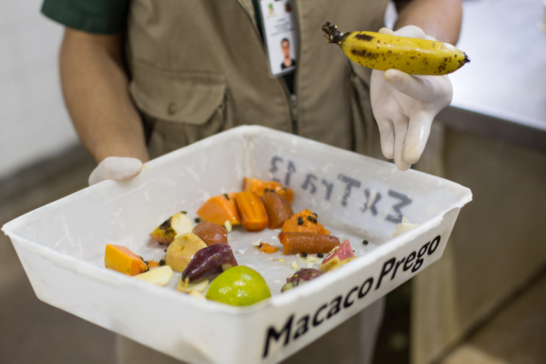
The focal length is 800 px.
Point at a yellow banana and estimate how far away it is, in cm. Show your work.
Location: (396, 52)
Edges: (325, 37), (469, 61)
Size in pixels = sqrt((469 - 325)**2 + (61 - 37)**2) = 146 px
Real size ~ 14.2 cm
Distance from the camera = focal length * real size / size in pixels = 800 * 14.2 / 146 = 77.8 cm
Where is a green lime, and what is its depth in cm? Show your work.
Location: (239, 287)
Edges: (208, 288), (268, 287)
Size in pixels = sqrt((268 - 208)**2 + (288 - 287)**2) = 60 px
Real size ~ 5.5 cm
Distance from the camera = focal length * real size / size in pixels = 800 * 5.5 / 60 = 73.3 cm
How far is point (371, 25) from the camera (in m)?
1.016
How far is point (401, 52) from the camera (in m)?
0.774
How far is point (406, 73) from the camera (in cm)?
78.3
